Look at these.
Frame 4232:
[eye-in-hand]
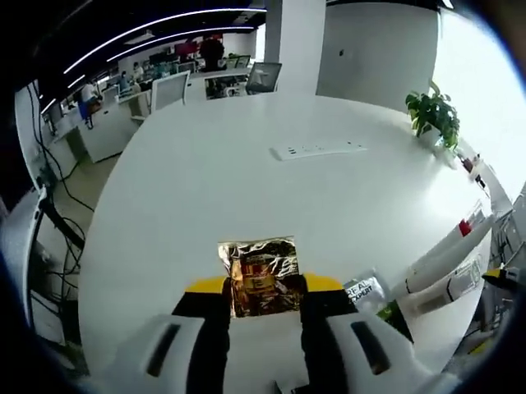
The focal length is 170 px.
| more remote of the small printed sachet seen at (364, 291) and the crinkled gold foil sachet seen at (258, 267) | the small printed sachet |
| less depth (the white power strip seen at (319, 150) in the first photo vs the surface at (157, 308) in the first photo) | the surface at (157, 308) in the first photo |
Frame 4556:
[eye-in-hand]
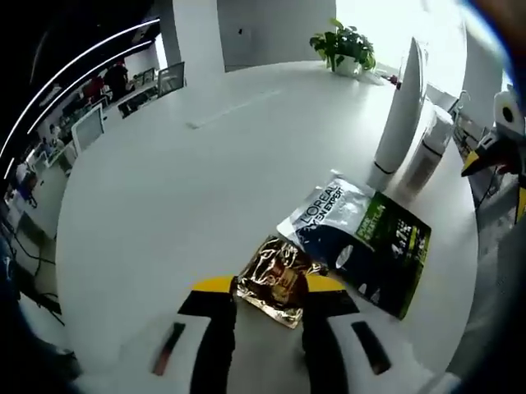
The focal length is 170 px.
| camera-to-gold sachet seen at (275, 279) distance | 5.1 inches |
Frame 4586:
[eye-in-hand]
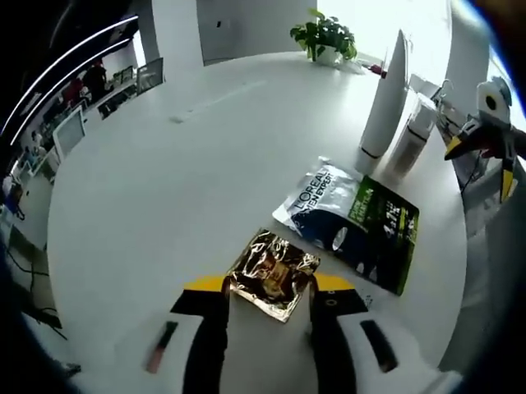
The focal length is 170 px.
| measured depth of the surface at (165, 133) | 10.8 inches |
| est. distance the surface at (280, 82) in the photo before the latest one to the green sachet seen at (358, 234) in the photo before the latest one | 23.0 inches |
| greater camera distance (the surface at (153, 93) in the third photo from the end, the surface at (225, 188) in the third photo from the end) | the surface at (153, 93) in the third photo from the end |
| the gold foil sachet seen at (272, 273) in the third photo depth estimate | 5.0 inches |
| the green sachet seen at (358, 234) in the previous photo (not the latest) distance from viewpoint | 5.7 inches |
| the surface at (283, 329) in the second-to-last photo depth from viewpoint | 4.1 inches |
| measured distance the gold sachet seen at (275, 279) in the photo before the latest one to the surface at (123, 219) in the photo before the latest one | 8.5 inches |
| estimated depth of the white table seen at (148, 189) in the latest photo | 7.6 inches |
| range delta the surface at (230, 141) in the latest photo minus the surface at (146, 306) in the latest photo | 5.2 inches |
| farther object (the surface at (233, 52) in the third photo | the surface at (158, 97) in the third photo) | the surface at (233, 52) in the third photo |
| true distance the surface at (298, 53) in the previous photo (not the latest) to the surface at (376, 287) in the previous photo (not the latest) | 112.6 inches |
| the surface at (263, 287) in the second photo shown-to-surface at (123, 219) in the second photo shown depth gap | 2.1 inches |
